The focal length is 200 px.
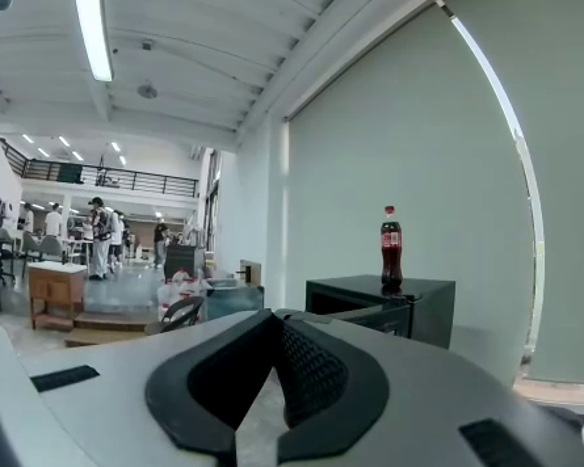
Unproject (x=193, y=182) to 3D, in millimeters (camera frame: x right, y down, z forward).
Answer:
(-2981, -1506, 5453)

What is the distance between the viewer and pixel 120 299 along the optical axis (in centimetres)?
216.0

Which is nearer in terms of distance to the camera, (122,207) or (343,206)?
(343,206)

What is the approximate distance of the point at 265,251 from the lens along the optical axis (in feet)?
5.86

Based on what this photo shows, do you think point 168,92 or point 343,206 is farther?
point 168,92

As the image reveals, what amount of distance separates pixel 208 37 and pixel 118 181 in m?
5.34

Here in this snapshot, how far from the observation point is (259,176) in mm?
2021

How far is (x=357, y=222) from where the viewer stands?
1.20 metres

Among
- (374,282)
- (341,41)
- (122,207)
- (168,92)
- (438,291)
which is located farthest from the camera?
(122,207)

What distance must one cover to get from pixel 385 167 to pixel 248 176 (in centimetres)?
168.5

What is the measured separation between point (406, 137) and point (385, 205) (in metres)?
0.39

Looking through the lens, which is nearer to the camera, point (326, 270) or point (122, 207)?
point (326, 270)

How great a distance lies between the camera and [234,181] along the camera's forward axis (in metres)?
2.80

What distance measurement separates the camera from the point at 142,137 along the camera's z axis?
2135 mm

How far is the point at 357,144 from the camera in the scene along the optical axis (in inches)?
47.05

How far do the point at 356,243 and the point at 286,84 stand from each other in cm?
156.1

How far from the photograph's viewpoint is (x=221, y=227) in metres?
3.27

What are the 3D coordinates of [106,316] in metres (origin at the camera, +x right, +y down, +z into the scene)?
(-2.079, 1.018, 1.665)

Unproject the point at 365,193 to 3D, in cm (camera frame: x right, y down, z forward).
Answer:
(44.6, -23.6, 115.3)

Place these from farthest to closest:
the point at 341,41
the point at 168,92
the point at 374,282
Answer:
the point at 168,92 > the point at 341,41 > the point at 374,282

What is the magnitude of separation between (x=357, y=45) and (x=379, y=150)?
0.83 m

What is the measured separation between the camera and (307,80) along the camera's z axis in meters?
1.44

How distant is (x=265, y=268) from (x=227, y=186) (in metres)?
1.91
